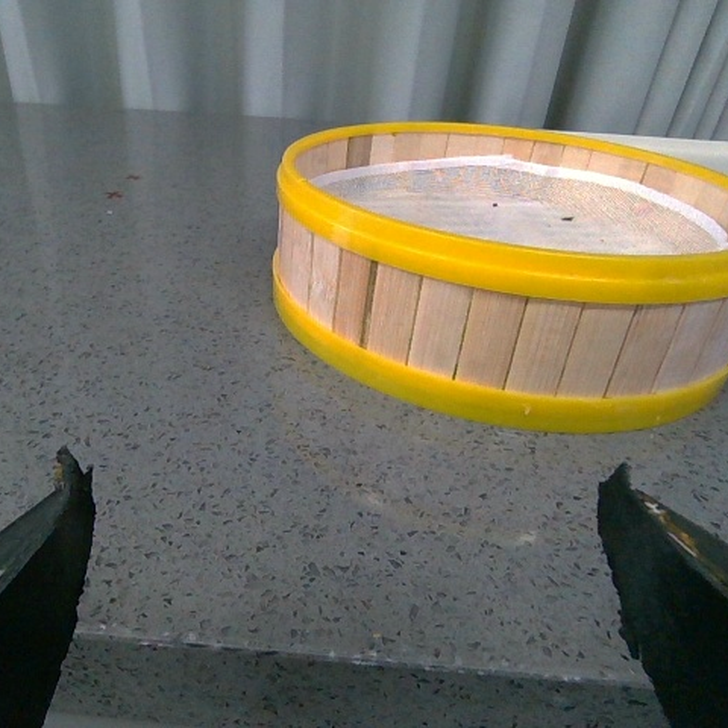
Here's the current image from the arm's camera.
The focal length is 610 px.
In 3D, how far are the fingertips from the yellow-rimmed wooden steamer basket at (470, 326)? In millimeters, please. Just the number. 124
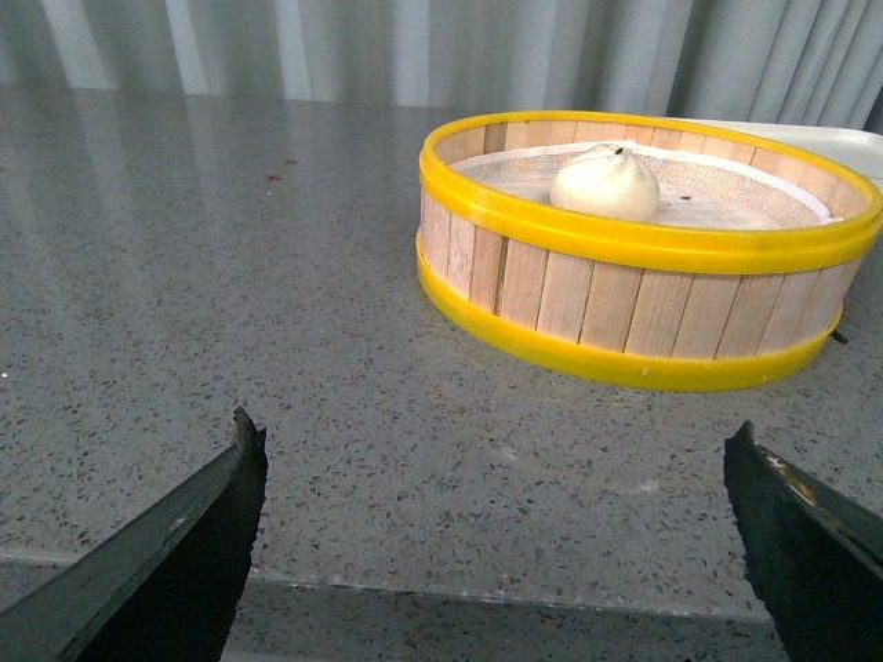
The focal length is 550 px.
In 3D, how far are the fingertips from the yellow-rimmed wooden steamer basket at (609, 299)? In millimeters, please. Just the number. 123
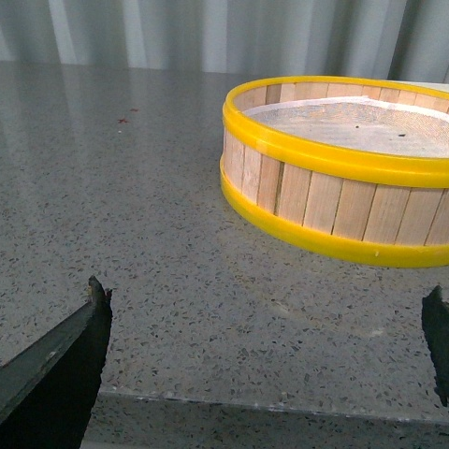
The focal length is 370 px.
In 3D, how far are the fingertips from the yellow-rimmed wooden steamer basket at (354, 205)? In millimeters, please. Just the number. 125
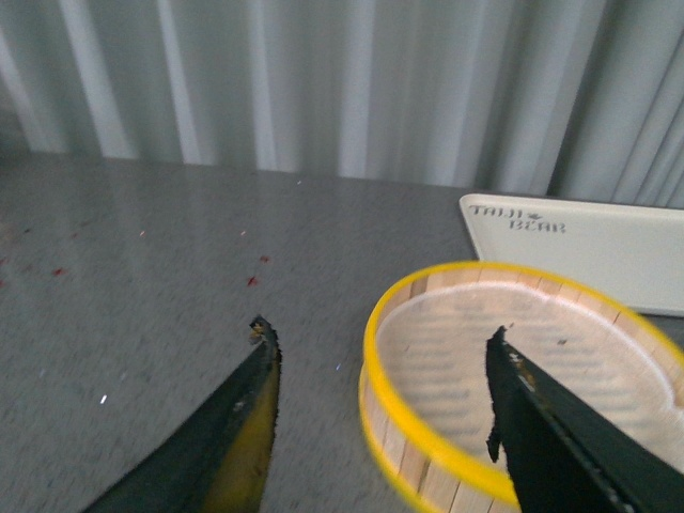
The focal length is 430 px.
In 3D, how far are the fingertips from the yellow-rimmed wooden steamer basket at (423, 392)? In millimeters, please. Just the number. 223
